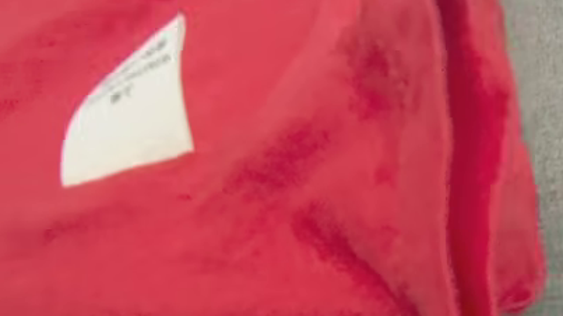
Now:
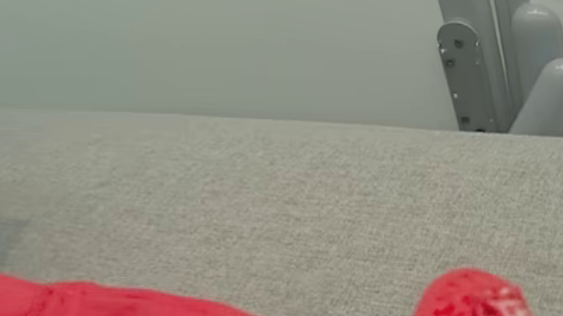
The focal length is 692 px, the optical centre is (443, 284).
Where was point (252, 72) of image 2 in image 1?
hidden
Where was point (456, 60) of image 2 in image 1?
out of view
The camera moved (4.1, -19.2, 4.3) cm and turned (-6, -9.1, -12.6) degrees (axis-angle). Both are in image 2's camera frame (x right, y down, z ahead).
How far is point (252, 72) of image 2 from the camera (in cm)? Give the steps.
Match in image 1: hidden, so can't triangulate
Depth ≈ 66.7 cm
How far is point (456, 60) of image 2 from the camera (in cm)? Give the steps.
Match in image 1: out of view, so can't triangulate
Depth ≈ 57.8 cm
